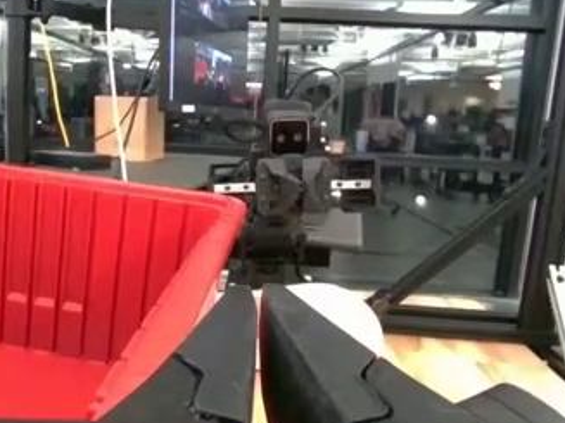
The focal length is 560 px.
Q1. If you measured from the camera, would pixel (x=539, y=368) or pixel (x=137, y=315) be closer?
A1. Pixel (x=137, y=315)

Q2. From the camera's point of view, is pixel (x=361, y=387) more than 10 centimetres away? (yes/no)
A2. No

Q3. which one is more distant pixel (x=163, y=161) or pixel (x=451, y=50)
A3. Pixel (x=451, y=50)

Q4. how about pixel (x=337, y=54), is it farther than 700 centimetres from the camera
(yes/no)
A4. No

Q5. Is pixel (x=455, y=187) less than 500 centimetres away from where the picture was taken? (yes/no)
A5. Yes

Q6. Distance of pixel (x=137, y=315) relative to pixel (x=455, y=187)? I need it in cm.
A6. Around 341 centimetres

